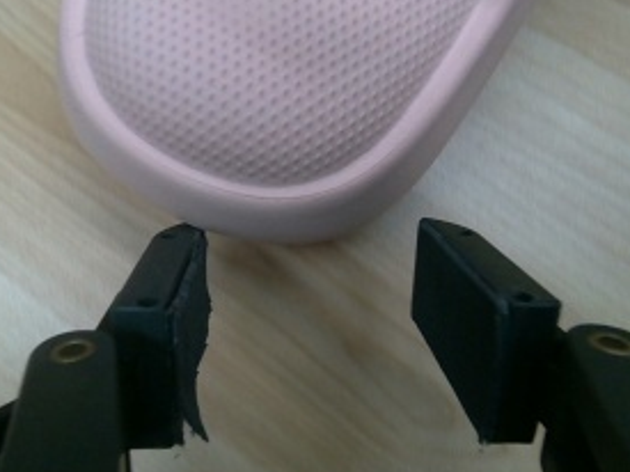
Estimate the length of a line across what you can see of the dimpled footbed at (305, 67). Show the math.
True size ≈ 6.9 cm
Endpoints: (92, 67), (434, 67)
Size in the image = 434 − 92 = 342 px
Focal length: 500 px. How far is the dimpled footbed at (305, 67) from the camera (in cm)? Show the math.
Distance = focal length × true size / size in the image = 500 × 6.9 / 342 = 10.1 cm
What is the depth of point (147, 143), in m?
0.10
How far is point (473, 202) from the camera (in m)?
0.12
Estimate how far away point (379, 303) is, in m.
0.12
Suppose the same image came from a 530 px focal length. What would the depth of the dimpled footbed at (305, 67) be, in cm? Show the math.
Distance = focal length × true size / size in the image = 530 × 6.9 / 342 = 10.7 cm
